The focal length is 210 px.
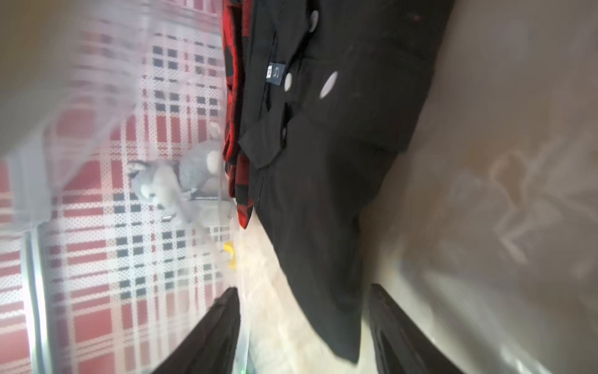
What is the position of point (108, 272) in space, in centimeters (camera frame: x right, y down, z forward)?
(-50.8, 21.7, 55.3)

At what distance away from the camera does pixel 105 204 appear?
1.790 ft

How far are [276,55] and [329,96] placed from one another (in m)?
0.117

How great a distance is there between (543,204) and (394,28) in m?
0.071

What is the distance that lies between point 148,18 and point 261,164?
25.16 inches

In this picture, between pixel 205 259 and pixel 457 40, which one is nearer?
pixel 457 40

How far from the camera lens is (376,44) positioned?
0.253ft

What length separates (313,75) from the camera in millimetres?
124

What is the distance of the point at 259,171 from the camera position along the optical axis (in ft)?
0.788

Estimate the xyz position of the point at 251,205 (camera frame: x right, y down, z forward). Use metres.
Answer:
(-0.069, 0.028, 0.301)

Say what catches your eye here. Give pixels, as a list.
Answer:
- folded black shirt (323, 194)

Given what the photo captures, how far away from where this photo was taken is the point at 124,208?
0.563 meters

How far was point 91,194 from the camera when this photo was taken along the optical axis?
1.748ft

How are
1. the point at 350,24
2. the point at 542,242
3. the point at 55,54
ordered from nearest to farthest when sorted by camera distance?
the point at 542,242 < the point at 350,24 < the point at 55,54

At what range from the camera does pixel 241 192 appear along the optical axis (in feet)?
0.944

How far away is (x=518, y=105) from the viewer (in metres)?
0.066

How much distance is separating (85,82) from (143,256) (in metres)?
0.438

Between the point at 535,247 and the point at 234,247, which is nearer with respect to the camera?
the point at 535,247
